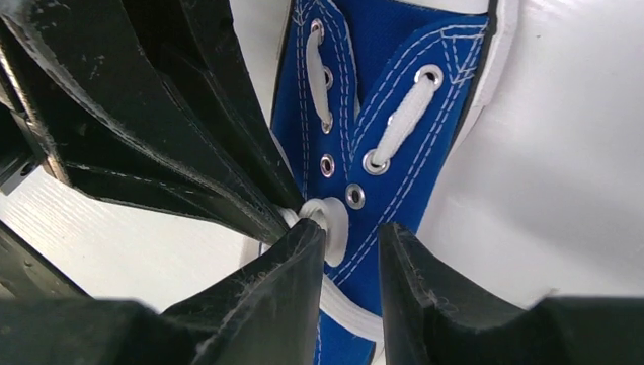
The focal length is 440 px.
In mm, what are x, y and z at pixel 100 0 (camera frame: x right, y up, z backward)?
(-44, 37, -90)

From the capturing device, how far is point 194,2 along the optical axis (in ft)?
0.378

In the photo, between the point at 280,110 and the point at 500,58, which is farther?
the point at 280,110

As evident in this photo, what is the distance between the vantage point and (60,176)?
14.2 cm

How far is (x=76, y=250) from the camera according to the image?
1.178 ft

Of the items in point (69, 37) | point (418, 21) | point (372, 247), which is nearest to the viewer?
point (69, 37)

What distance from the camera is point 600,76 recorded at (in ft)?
0.502

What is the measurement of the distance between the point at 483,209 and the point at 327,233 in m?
0.077

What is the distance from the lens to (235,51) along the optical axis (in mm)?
135

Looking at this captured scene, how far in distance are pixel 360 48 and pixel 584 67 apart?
8.5 centimetres

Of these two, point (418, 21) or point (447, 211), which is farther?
point (447, 211)

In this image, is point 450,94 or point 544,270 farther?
point 544,270

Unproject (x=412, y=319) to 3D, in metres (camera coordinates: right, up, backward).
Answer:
(0.016, -0.025, -0.078)

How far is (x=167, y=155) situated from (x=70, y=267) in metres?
0.305

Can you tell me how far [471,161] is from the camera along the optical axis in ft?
0.611

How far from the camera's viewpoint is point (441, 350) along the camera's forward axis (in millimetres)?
53

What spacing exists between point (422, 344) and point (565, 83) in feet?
0.449

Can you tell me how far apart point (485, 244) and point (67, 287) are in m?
0.348

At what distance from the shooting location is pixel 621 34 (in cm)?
14.6

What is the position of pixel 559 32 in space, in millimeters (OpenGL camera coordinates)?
(89, 56, -155)

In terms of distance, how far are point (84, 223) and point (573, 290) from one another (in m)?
0.329

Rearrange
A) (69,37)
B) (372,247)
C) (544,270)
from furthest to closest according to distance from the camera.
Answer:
(544,270), (372,247), (69,37)

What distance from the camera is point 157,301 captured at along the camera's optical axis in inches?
12.95
